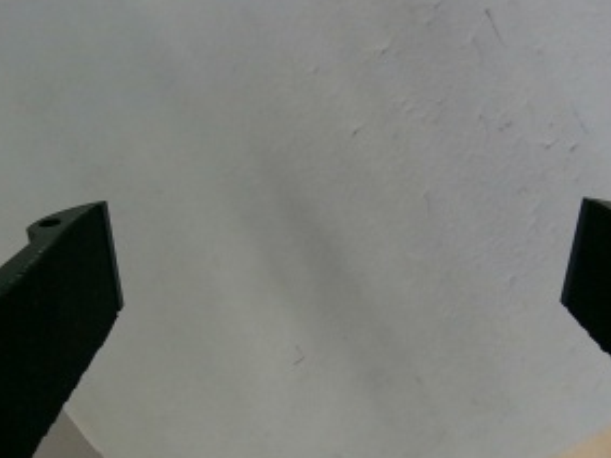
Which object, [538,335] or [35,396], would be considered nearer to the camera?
[35,396]

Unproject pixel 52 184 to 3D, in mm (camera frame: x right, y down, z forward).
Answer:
(-101, -18, 183)

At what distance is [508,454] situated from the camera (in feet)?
0.698

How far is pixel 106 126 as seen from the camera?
180 millimetres

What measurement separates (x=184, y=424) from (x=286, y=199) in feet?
0.352

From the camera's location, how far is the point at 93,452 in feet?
0.666

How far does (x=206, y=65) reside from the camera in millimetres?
178

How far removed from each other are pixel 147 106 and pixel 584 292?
0.514ft

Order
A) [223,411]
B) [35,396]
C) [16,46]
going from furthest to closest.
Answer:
[223,411] → [16,46] → [35,396]

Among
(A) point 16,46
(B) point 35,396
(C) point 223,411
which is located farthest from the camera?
(C) point 223,411

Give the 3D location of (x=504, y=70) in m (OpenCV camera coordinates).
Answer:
(0.078, -0.062, 0.184)

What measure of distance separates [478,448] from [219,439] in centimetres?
11.4

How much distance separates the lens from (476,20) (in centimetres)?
18.0

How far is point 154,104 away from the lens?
7.09 inches

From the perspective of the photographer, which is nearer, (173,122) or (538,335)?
(173,122)

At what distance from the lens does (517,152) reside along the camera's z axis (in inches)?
7.47

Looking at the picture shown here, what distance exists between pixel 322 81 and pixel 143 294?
11.3 cm

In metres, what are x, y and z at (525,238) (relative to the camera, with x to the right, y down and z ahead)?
(0.091, 0.004, 0.196)

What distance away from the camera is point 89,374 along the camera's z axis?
19.7 cm

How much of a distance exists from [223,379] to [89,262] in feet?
0.412

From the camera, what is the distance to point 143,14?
0.174 m
